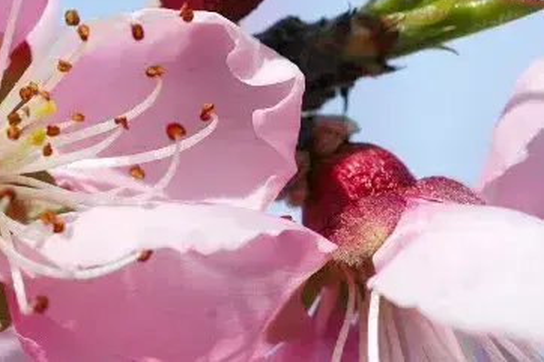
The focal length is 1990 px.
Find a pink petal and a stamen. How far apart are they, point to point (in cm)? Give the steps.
Pink petal: pixel (187, 87), depth ≈ 9.0 cm
Stamen: pixel (17, 12), depth ≈ 8.8 cm
Difference across the image ≈ 0.8 cm
Depth difference = 9.0 - 8.8 = 0.2 cm
Total distance = √(difference across the image² + depth difference²) = √(0.8² + 0.2²) = 0.8 cm
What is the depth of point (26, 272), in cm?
8.6
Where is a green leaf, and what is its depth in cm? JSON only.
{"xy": [457, 20], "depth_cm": 9.3}
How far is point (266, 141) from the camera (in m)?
0.087
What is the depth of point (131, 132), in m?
0.091
